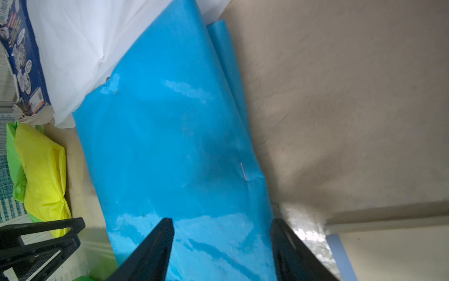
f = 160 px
Question: Up or down, going by the wrist camera, to point the end effector at the blue raincoat located at [170, 146]?
Answer: Up.

Question: If we only count the gripper's forward direction, how far is the blue raincoat located at [170, 146] from the fingertips (m)?
Answer: Approx. 0.047 m.

